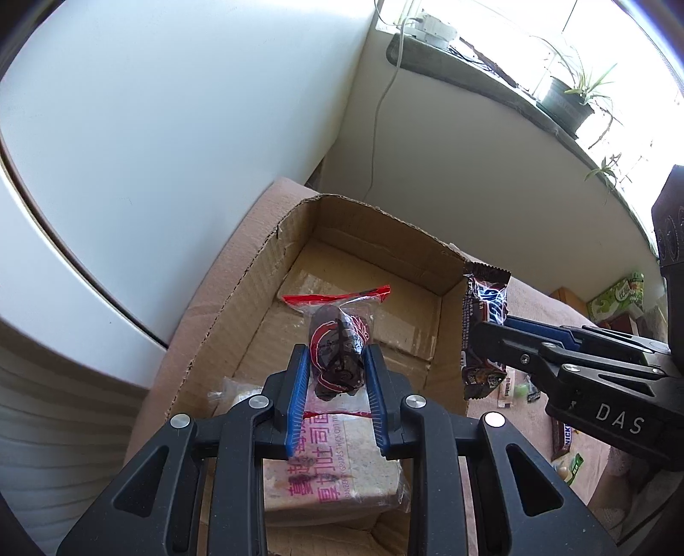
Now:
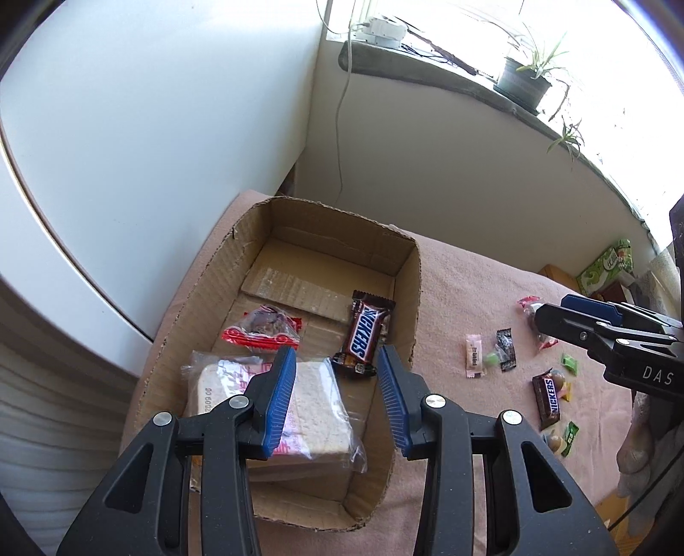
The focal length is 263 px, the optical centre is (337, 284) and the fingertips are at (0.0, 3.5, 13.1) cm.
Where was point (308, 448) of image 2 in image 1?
[357, 491]
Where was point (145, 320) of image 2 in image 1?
[159, 326]
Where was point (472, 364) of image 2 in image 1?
[504, 394]
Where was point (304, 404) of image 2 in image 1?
[353, 443]
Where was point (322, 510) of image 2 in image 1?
[356, 542]
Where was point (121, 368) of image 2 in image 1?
[128, 383]
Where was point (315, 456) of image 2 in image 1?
[365, 499]
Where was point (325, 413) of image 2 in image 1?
[375, 453]
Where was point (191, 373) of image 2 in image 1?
[222, 401]
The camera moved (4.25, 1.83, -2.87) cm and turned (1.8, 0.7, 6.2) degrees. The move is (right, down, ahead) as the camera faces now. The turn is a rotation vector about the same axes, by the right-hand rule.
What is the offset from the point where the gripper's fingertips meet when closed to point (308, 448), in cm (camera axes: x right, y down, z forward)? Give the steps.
In image 1: (357, 491)
Lens distortion: too large to triangulate
Estimated depth ≈ 14.3 cm
Right of the camera ≈ -1.9 cm
Down from the camera ≈ 10.4 cm
Offset = (right, down, depth) - fingertips = (-1.9, 10.4, 14.3) - (0.0, 3.5, 13.1) = (-1.9, 6.9, 1.2) cm
Is that point where the fingertips would close? no
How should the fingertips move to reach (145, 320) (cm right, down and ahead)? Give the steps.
In image 1: (159, 326)
Lens distortion: significant, but it mostly cancels in the depth
With the camera's turn undone = (159, 326) rotated by (-1.8, -0.7, -6.2) degrees = (159, 354)
Disparity in y = 354 - 320 = 34 px
Pixels from centre = 354 - 284 = 70 px
Depth = (focal length * move down - pixels from centre * move ahead) / disparity = (263 * 1.83 - 70 * (-2.87)) / 34 = (481.29 - (-200.9)) / 34 = 682.19 / 34 = 20.1 cm
Right of the camera ≈ -18.4 cm
Down from the camera ≈ 3.5 cm
Offset = (right, down, depth) - fingertips = (-18.4, 3.5, 20.1) - (0.0, 3.5, 13.1) = (-18.4, 0.0, 7.0) cm
Is that point where the fingertips would close? no
